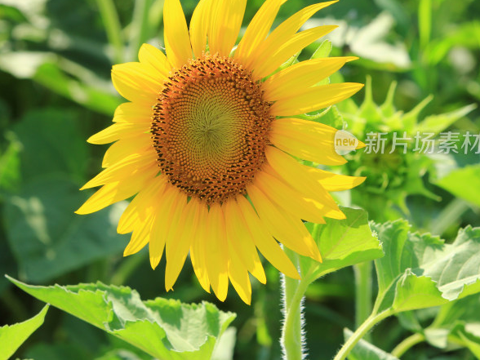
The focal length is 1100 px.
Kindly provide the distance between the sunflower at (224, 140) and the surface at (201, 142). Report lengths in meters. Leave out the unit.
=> 0.014
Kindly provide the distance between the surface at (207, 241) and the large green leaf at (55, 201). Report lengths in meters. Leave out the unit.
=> 0.316
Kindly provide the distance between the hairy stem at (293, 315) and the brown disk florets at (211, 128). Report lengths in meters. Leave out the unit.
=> 0.111
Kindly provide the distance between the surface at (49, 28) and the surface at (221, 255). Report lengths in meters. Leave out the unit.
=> 0.476
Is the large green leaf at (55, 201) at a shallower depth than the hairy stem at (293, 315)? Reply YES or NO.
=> NO
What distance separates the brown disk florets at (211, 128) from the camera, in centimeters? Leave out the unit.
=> 60.4
